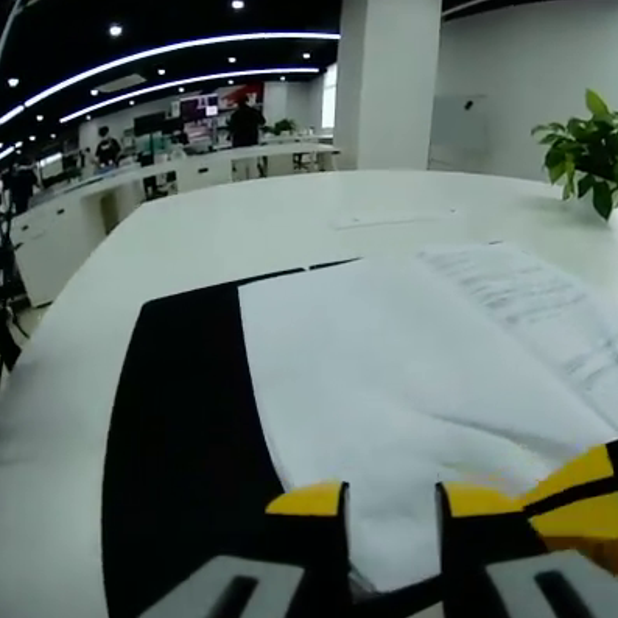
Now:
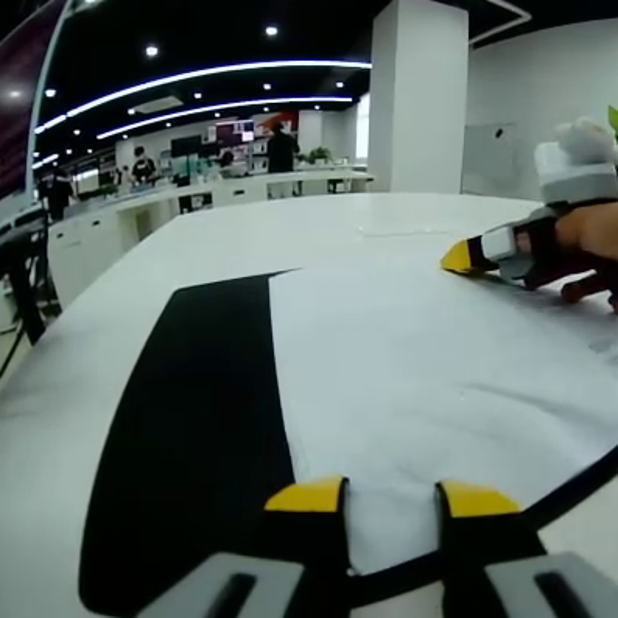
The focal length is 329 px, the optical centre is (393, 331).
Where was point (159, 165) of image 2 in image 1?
[123, 144]
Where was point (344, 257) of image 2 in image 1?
[315, 256]
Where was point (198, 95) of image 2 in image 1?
[161, 71]
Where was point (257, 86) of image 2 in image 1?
[222, 59]
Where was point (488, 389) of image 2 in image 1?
[466, 418]
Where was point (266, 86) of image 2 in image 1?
[231, 59]
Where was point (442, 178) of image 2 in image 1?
[410, 151]
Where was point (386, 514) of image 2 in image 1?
[382, 550]
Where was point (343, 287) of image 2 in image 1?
[317, 297]
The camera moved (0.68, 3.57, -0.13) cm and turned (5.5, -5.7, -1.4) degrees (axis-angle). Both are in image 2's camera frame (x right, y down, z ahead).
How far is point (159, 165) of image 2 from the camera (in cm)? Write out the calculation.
Match in image 1: (123, 144)
Lens distortion: too large to triangulate
Depth by eye ≈ 401.9 cm
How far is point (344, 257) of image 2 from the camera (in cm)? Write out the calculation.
Match in image 1: (315, 256)
Lens distortion: small
Corrected for the turn = (315, 256) rotated by (-5.5, 5.7, 1.4) degrees = (351, 288)
Parallax in y = 288 - 257 = 31 px
Pixels from centre = 288 - 331 = -43 px
Depth = (focal length × move down - pixels from centre × move ahead) / parallax = (329 × 3.57 - (-43) × (-0.13)) / 31 = (1174.53 - 5.59) / 31 = 1168.94 / 31 = 37.7 cm
